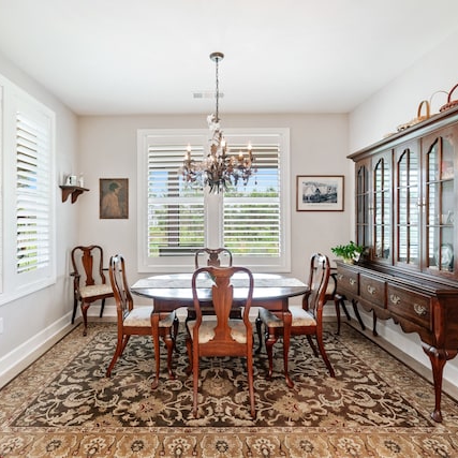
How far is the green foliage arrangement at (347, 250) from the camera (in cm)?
333.8
